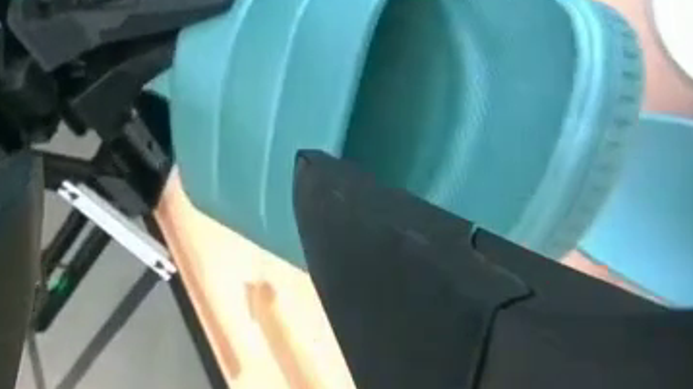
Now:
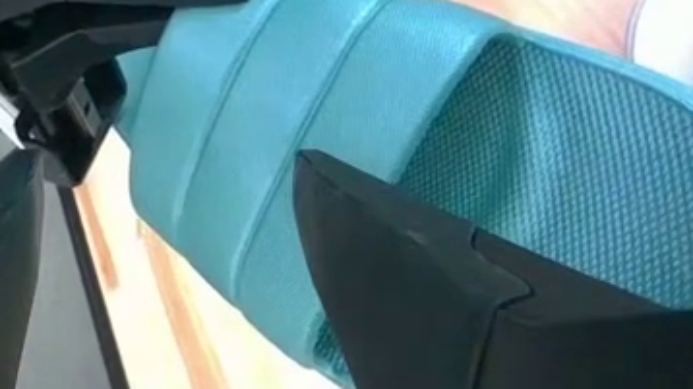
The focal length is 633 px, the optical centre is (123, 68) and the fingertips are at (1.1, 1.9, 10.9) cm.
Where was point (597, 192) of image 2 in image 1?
[540, 113]
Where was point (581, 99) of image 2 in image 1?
[494, 18]
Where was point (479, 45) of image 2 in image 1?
out of view
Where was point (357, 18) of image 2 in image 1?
[303, 1]
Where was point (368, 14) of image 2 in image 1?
out of view
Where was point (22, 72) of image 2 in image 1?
[83, 108]
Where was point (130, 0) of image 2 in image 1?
[146, 31]
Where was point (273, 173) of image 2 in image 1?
[266, 137]
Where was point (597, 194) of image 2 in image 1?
[541, 115]
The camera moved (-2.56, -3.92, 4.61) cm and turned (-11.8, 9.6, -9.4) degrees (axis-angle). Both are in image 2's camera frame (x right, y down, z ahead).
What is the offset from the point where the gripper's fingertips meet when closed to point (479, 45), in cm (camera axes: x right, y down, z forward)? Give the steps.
In image 1: out of view, so can't triangulate
Estimated depth ≈ 12.8 cm
Right of the camera = (x - centre x) * depth / focal length = (479 - 123) * 12.8 / 633 = 7.2 cm
Down from the camera = (y - centre y) * depth / focal length = (45 - 68) * 12.8 / 633 = -0.5 cm
Offset = (right, down, depth) - fingertips = (7.2, -0.5, 12.8) - (1.1, 1.9, 10.9) = (6.1, -2.4, 1.9) cm
Would the fingertips close on that exact spot? no
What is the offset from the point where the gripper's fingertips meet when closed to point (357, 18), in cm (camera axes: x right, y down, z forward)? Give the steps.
In image 1: (303, 1)
Lens distortion: small
Without the rotation = (303, 1) rotated by (11.8, -9.6, 9.4) degrees = (217, -108)
Disparity in x = 217 - 357 = -140 px
Pixels from centre = 217 - 123 = 94 px
Depth = (focal length * move right - pixels from centre * move ahead) / disparity = (633 * (-2.56) - 94 * 4.61) / (-140) = (-1620.48 - 433.34) / (-140) = -2053.82 / (-140) = 14.7 cm
Right of the camera = (x - centre x) * depth / focal length = (357 - 123) * 14.7 / 633 = 5.4 cm
Down from the camera = (y - centre y) * depth / focal length = (18 - 68) * 14.7 / 633 = -1.2 cm
Offset = (right, down, depth) - fingertips = (5.4, -1.2, 14.7) - (1.1, 1.9, 10.9) = (4.3, -3.1, 3.8) cm
Would the fingertips close on that exact spot? no
